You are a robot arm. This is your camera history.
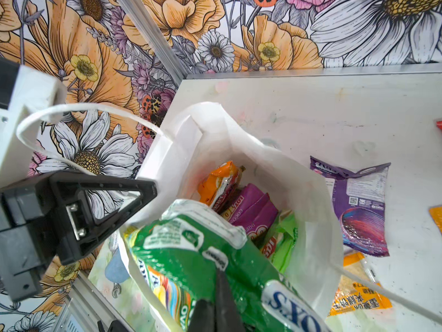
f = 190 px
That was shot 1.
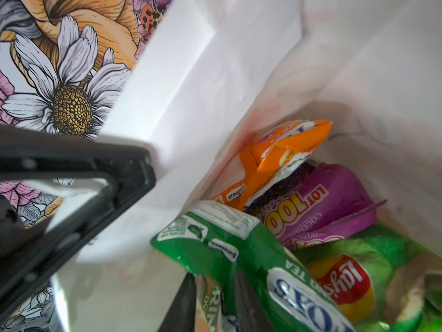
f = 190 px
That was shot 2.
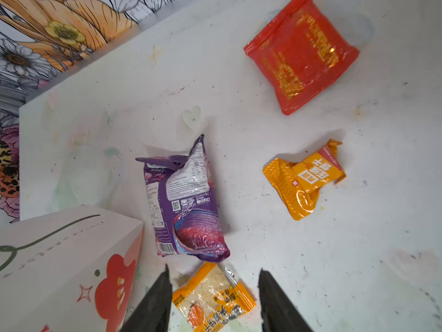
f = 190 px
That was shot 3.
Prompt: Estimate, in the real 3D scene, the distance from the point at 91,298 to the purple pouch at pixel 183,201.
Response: My estimate is 131 mm.

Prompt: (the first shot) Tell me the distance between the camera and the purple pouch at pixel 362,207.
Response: Somewhere near 310 mm.

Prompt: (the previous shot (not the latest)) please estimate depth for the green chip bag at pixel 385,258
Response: Approximately 147 mm.

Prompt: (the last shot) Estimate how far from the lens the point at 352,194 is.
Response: 200 mm or so.

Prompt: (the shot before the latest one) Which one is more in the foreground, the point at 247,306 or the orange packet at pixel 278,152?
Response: The nearer one is the point at 247,306.

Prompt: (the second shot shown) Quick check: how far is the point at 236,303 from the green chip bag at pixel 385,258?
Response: Roughly 146 mm in a straight line.

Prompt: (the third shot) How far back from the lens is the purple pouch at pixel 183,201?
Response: 229 mm or so.

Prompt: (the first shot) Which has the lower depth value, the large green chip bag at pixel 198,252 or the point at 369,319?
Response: The nearer one is the large green chip bag at pixel 198,252.

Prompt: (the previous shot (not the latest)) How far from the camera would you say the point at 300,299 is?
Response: The depth is 82 mm.

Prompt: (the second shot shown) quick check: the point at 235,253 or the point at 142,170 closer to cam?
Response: Closer: the point at 142,170

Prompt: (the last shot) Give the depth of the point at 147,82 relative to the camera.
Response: Roughly 331 mm from the viewpoint.

